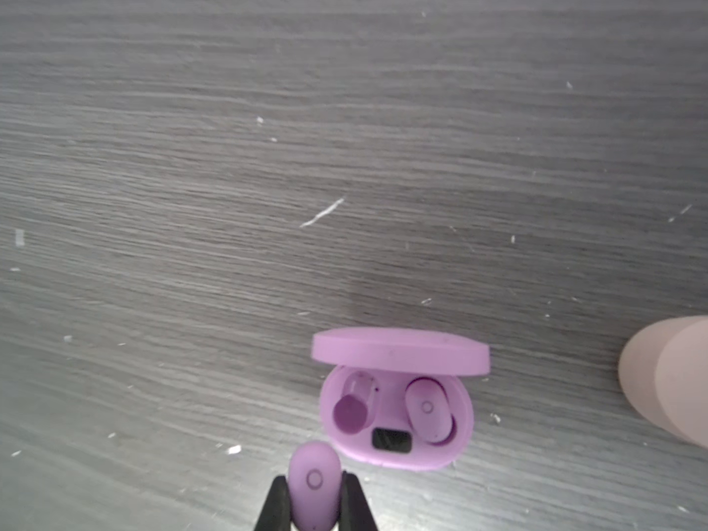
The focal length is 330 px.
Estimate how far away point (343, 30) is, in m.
0.162
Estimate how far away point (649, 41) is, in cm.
13.4
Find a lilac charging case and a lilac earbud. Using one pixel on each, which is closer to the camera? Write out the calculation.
Lilac charging case: pixel (383, 437), depth ≈ 13.1 cm
Lilac earbud: pixel (314, 478), depth ≈ 8.7 cm
Depths: 8.7 < 13.1
Closer: lilac earbud
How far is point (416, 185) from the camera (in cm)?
15.1
